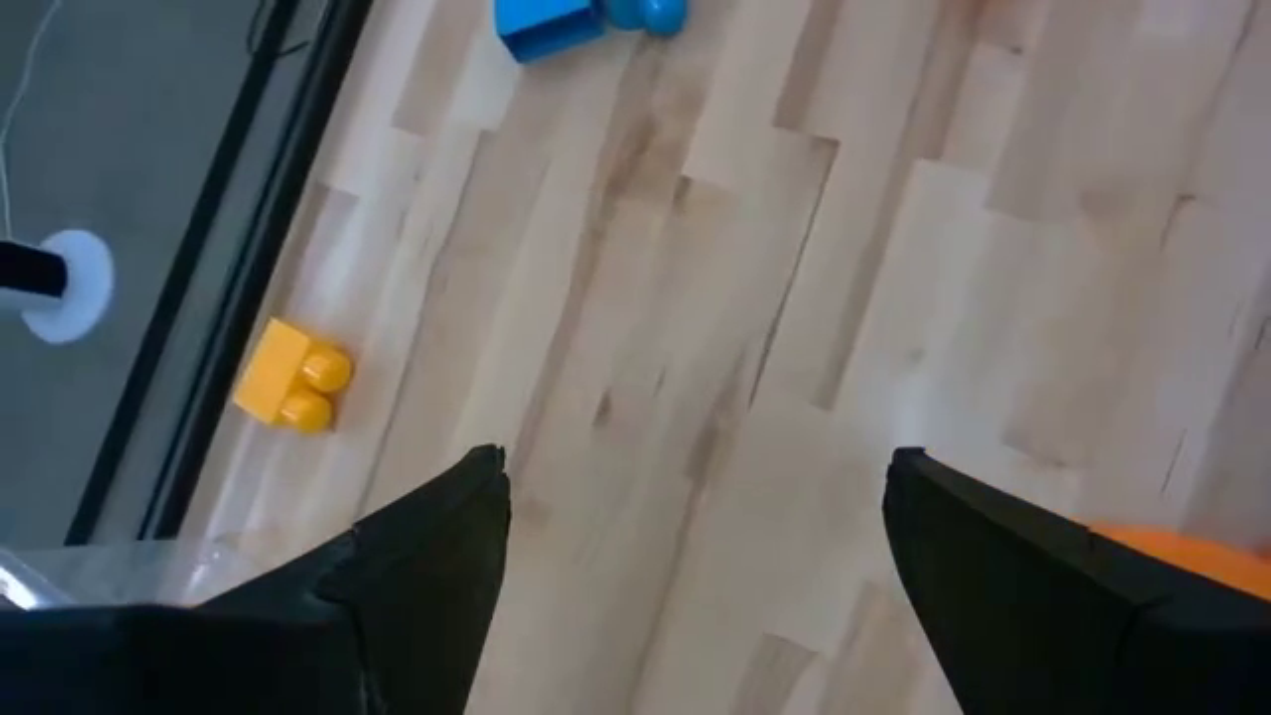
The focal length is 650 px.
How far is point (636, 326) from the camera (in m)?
0.398
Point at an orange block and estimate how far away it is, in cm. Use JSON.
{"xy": [298, 370], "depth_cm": 41.9}
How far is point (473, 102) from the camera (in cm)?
44.5
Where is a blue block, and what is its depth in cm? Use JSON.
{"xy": [563, 30], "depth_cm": 41.5}
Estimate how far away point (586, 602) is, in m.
0.387
